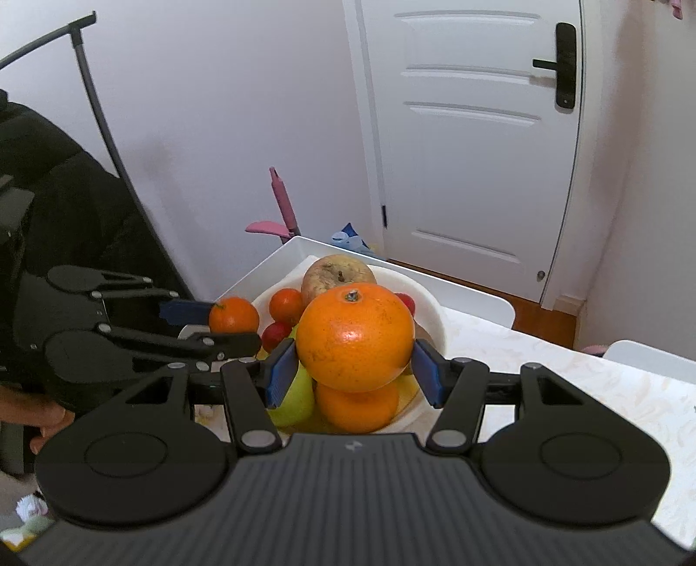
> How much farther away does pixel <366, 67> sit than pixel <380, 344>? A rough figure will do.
931 millimetres
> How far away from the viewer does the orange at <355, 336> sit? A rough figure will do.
119 millimetres
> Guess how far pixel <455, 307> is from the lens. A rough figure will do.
316 millimetres
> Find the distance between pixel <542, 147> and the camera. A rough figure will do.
877 millimetres
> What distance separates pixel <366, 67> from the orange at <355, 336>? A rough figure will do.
1216 millimetres
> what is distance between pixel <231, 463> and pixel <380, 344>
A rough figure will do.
78 millimetres
